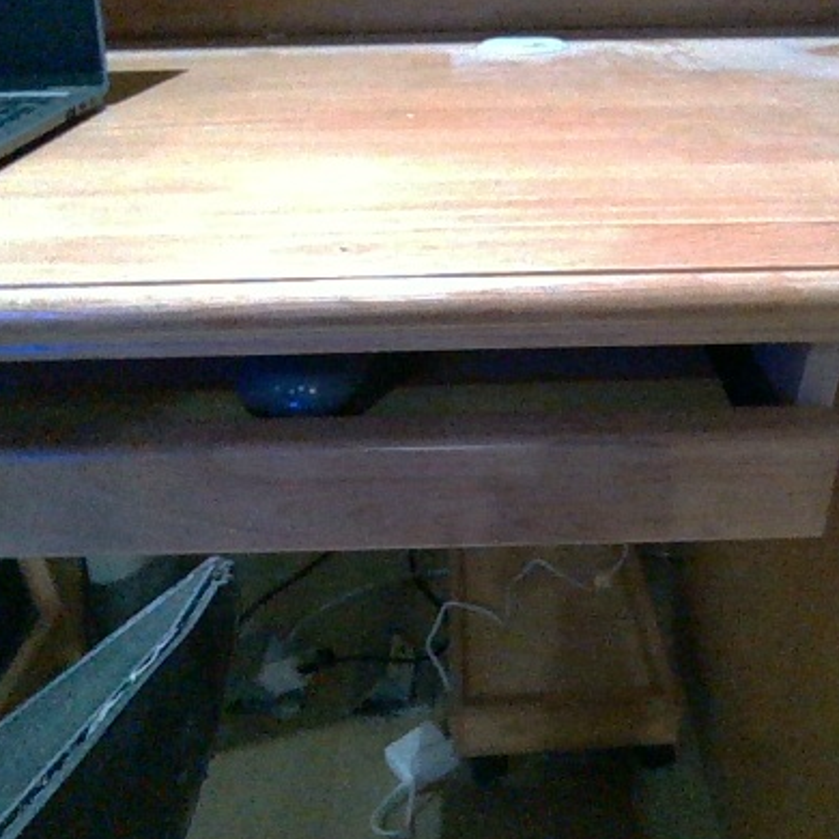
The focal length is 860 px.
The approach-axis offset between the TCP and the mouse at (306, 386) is 18.7cm.
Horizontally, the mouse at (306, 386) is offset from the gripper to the left.
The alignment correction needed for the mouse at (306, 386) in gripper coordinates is 8.0cm left and 7.7cm down.
